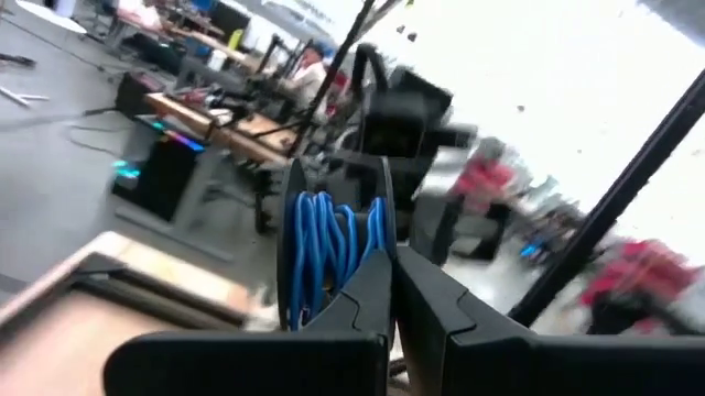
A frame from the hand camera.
Out of the surface at [221, 295] and the surface at [469, 32], which one is the farther away?
surface at [469, 32]
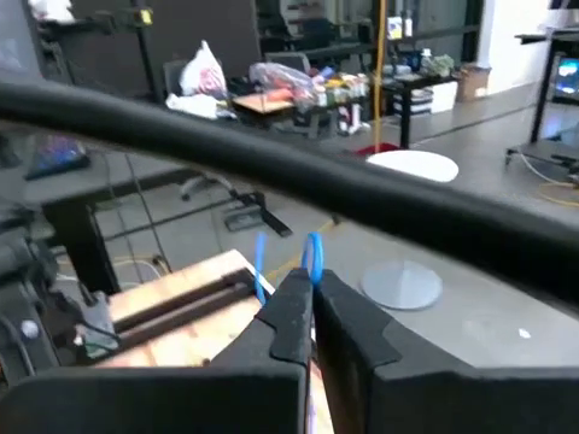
Out of the surface at [483, 93] and the surface at [286, 45], which one is the farther away?
surface at [483, 93]
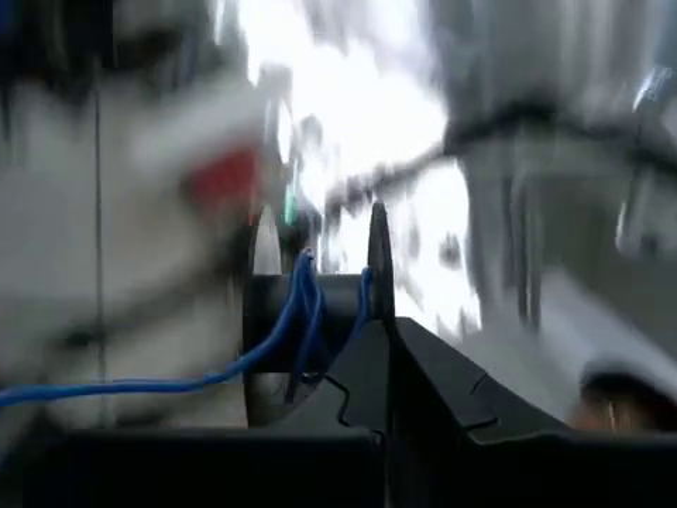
Out of the surface at [670, 26] and the surface at [563, 295], which one is the farther away?
surface at [563, 295]
